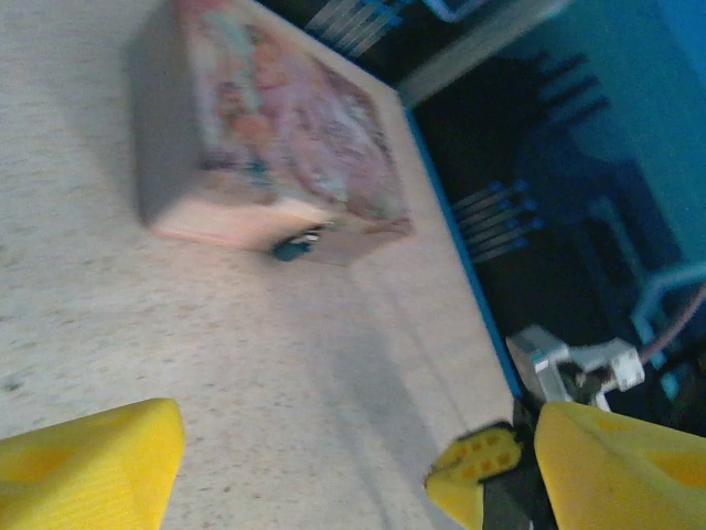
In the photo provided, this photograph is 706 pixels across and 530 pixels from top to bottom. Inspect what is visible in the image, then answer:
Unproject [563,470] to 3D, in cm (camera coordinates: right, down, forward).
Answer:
(4.1, 4.0, 8.2)

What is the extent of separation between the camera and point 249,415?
306 mm

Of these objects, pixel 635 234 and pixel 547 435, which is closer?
pixel 547 435

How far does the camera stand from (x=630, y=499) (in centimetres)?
6.3

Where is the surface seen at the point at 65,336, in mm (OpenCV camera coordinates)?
(-159, 40, 235)

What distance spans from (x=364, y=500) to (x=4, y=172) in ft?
1.14

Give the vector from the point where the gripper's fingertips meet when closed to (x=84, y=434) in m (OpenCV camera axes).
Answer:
(-0.047, -0.005, -0.020)

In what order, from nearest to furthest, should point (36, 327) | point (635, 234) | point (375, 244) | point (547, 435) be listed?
point (547, 435) → point (36, 327) → point (375, 244) → point (635, 234)

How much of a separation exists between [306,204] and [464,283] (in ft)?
1.55

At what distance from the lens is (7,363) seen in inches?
8.32

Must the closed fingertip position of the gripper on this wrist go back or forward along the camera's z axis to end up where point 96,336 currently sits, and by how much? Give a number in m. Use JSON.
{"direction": "forward", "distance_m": 0.155}

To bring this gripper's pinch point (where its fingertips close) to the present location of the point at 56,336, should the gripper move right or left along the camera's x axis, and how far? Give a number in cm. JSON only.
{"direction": "left", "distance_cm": 16.3}

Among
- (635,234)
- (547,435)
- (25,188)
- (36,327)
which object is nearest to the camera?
(547,435)

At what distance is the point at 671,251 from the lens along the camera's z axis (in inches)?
24.87

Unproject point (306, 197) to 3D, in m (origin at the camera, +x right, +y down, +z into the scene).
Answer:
(-0.034, -0.049, 0.313)

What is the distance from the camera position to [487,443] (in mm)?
283

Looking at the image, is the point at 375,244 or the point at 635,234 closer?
the point at 375,244

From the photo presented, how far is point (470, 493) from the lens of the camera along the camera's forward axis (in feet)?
0.83

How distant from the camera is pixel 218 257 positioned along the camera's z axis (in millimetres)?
339

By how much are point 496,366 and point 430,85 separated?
1.772ft

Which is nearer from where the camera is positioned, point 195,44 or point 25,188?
point 25,188

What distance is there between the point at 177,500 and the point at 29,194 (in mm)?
198

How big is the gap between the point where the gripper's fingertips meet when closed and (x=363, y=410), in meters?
0.33

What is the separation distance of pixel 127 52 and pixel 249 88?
4.77 inches

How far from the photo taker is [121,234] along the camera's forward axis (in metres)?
0.28

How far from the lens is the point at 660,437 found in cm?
7.1

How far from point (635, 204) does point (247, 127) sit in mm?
627
